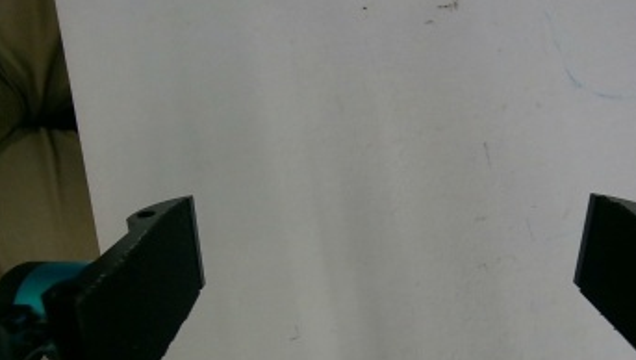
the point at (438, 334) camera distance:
22.5 centimeters.
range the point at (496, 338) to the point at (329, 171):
13.6 centimeters.
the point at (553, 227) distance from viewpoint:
23.0 centimeters.
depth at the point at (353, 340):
22.7 centimeters.
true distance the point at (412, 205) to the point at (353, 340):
8.5 centimeters.
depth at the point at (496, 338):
22.3 centimeters.
